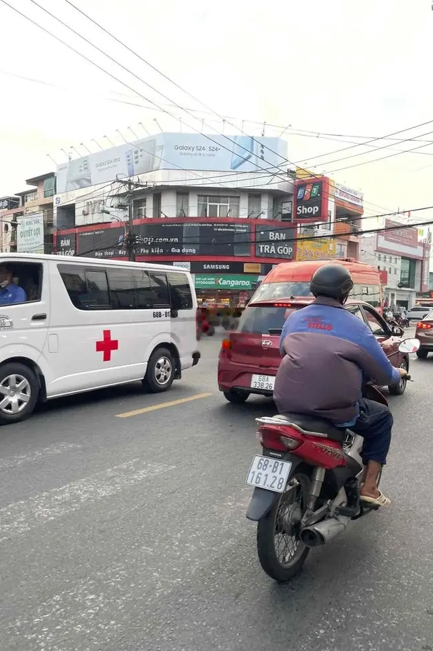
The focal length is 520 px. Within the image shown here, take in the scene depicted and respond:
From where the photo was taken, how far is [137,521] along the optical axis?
3.45 metres

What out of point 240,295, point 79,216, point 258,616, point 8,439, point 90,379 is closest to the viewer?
point 258,616

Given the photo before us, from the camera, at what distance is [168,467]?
14.9ft

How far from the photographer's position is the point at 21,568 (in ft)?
9.34

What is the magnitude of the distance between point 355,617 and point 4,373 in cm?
480

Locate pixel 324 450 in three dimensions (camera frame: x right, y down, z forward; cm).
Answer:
(59, 67, 280)

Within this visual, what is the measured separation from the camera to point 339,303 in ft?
10.1

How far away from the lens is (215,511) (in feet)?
11.8

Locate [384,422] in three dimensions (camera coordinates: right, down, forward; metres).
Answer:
(1.05, 0.61, 3.24)

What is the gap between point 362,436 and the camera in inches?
128

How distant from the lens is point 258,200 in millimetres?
38482

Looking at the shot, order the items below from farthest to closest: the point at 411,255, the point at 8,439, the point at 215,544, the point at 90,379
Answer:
1. the point at 411,255
2. the point at 90,379
3. the point at 8,439
4. the point at 215,544

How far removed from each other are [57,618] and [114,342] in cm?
511

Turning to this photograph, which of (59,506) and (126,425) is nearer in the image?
(59,506)

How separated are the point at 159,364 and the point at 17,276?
2.71 meters

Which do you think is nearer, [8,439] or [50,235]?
[8,439]

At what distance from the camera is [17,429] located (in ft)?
19.1

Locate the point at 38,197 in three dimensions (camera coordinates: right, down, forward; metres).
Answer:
(-17.80, -12.71, 51.56)

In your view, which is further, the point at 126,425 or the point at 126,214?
the point at 126,214

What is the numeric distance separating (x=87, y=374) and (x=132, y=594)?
462cm

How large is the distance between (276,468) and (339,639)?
31.0 inches

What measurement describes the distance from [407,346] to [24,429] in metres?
4.26

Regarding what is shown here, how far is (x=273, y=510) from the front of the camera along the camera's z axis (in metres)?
2.64
